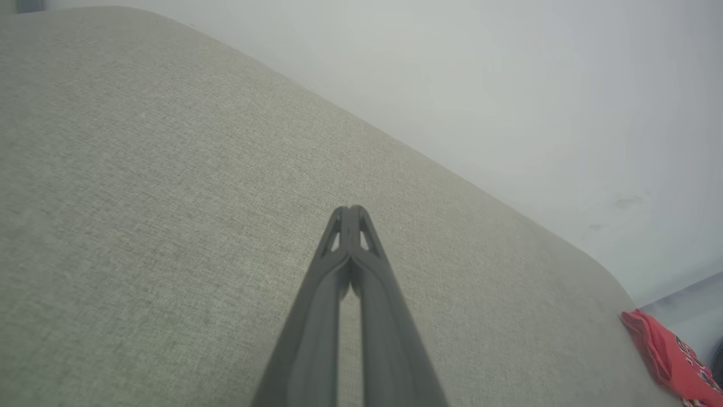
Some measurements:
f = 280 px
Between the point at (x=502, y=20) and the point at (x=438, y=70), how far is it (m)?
0.14m.
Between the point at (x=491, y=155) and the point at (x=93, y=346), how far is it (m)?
0.72m.
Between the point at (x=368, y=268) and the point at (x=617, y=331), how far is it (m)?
0.52m.
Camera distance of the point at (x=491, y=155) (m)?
0.66m.
